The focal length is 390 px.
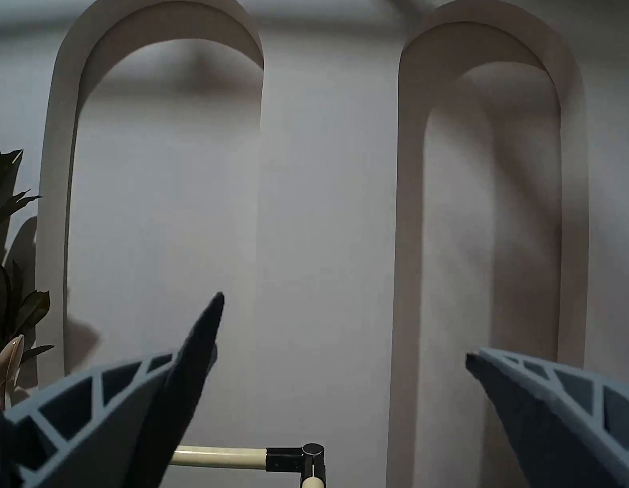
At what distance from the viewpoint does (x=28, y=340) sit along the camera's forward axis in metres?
1.34

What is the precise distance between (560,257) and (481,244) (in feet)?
1.24

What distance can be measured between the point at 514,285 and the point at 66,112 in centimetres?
197.7

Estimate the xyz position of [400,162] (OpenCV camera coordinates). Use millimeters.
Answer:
(354, -340, 1592)

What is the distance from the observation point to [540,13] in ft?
4.67

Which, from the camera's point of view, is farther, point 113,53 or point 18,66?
point 113,53

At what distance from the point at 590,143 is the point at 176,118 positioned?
1683mm

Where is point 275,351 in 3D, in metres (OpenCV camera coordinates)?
(-0.142, 0.382, 1.379)

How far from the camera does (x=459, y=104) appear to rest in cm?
160.2

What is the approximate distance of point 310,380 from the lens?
4.528 feet

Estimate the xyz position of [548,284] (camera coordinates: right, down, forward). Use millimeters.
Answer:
(1021, 179, 1591)

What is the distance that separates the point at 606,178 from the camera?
4.625 ft

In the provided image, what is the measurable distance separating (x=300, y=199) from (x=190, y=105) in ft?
2.08

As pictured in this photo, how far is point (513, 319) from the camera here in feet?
5.21

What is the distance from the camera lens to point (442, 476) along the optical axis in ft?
5.16

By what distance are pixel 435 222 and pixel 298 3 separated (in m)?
1.01

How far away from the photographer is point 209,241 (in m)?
1.56

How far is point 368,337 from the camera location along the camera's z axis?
4.541ft

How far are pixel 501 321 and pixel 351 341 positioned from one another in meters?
0.70
